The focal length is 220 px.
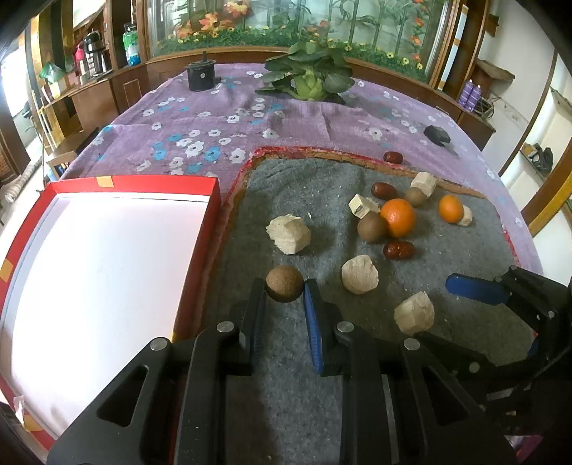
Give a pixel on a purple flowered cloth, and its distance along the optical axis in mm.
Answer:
(250,118), 290 mm

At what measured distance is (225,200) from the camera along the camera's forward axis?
189mm

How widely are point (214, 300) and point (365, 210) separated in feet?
0.449

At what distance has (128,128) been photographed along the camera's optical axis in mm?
267

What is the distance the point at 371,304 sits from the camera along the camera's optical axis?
0.146 metres

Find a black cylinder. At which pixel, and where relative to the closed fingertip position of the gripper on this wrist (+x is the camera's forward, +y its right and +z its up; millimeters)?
(201, 75), offset (210, -167, 356)

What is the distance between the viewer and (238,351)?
0.070m

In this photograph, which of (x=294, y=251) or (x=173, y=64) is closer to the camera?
(x=294, y=251)

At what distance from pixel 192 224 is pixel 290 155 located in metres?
0.126

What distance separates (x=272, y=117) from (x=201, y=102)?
0.502 feet

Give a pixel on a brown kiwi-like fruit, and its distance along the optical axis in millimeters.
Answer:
(372, 228), 165 millimeters

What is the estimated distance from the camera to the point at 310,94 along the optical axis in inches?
12.75

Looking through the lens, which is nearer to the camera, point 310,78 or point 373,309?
point 373,309

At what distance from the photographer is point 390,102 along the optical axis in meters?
0.439

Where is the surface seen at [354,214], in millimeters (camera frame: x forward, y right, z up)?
(187, 62, 17)

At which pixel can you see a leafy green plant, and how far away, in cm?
(309, 77), 30.5 cm

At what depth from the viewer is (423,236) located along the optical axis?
0.623 ft

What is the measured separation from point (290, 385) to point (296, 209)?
0.138 metres

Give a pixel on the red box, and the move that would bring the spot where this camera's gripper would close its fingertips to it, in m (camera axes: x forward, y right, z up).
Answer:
(107, 186), offset (0.042, -0.183, 0.084)

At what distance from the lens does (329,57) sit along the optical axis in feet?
0.911

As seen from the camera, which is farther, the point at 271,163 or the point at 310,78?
the point at 310,78

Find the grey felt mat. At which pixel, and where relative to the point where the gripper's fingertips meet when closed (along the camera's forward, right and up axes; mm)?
[304, 179], offset (81, 21, 88)

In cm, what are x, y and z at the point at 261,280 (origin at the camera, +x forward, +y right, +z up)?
(11.4, -1.1, -2.5)
